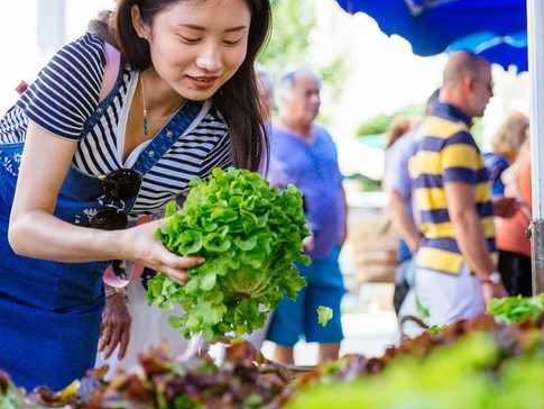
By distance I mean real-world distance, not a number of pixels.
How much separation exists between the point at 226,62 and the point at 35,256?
25.6 inches

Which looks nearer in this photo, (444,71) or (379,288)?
(444,71)

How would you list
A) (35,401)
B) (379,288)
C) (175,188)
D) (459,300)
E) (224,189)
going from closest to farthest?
(35,401) < (224,189) < (175,188) < (459,300) < (379,288)

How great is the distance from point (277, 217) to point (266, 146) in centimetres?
60

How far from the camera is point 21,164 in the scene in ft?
7.77

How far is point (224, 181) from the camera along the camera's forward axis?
2.24 meters

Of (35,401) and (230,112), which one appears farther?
(230,112)

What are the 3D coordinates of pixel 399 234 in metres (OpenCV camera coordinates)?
(0.83, 0.19, 6.43)

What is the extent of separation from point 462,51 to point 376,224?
5.44 meters

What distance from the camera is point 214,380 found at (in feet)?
4.87

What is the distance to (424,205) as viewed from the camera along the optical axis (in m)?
5.27

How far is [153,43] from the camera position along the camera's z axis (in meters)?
2.45

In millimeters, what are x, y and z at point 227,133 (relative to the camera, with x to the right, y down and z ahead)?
(-122, -194, 2690)

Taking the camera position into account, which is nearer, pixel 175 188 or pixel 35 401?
pixel 35 401

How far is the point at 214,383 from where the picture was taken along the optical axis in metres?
1.48

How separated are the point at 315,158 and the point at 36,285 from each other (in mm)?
3420

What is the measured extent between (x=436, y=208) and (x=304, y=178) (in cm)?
92

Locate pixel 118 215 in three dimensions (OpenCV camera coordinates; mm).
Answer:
(-405, 28, 2627)

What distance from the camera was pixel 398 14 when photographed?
573 cm

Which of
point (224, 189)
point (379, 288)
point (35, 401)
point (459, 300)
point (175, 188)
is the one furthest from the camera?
point (379, 288)

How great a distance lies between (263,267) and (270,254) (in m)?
0.03

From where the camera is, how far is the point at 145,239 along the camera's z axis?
86.2 inches

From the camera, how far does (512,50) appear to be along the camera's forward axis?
7127 mm
